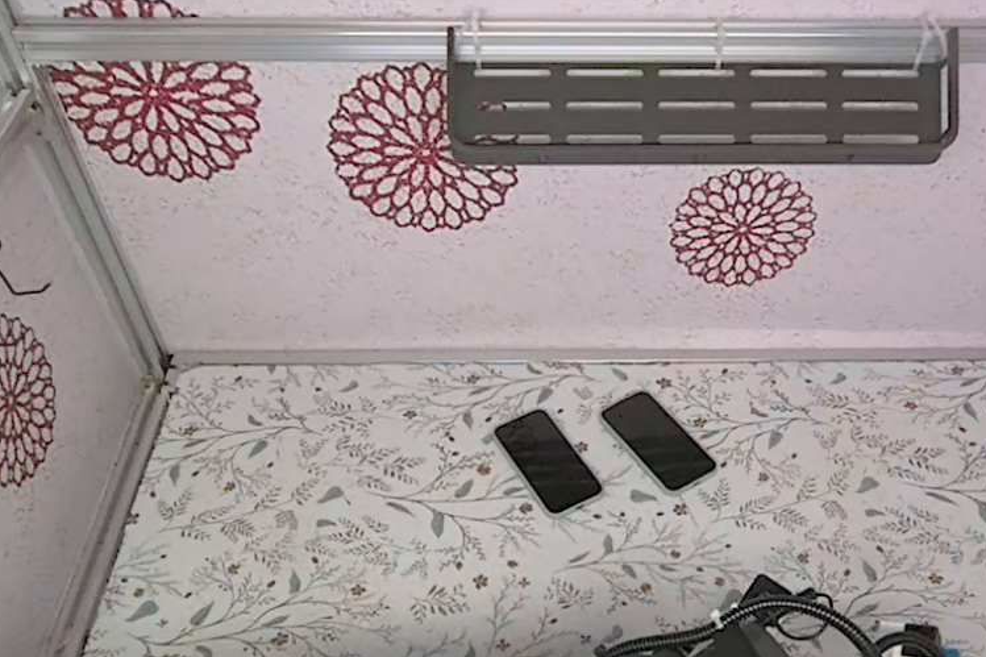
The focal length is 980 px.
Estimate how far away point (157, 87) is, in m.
0.991
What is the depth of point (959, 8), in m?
0.942
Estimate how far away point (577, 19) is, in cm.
94.2
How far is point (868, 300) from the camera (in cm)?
122.7
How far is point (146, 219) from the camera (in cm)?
111.2
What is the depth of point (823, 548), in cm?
106.4
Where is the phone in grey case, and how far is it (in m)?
(557, 473), 1.119 m
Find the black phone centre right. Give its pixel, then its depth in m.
(657, 437), 1.146 m
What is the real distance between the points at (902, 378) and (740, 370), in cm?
20.2
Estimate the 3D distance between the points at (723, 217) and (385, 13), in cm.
43.3
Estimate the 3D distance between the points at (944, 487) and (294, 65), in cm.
83.2
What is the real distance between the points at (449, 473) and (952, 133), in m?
0.628
